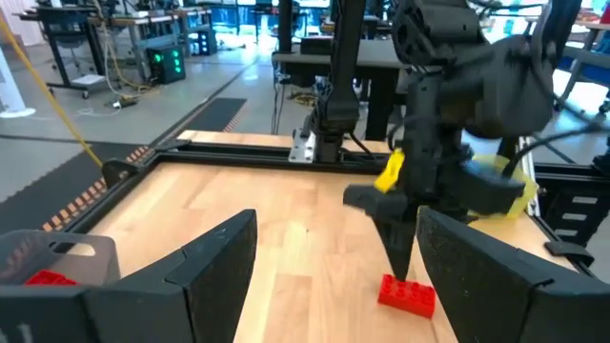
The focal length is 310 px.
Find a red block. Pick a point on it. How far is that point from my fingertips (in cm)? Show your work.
Where the fingertips would meet: pixel (336, 228), depth ≈ 11.0 cm
Red block: pixel (407, 295), depth ≈ 36.2 cm
Ahead = object depth − fingertip depth = 36.2 − 11.0 = 25.2 cm
Right of the fingertips ≈ 10.8 cm
Down from the fingertips ≈ 12.4 cm
Total distance = √(ahead² + right² + down²) = √(25.2² + 10.8² + 12.4²) = 30.1 cm
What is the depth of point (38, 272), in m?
0.360
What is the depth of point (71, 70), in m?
4.359
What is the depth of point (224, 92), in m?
4.146
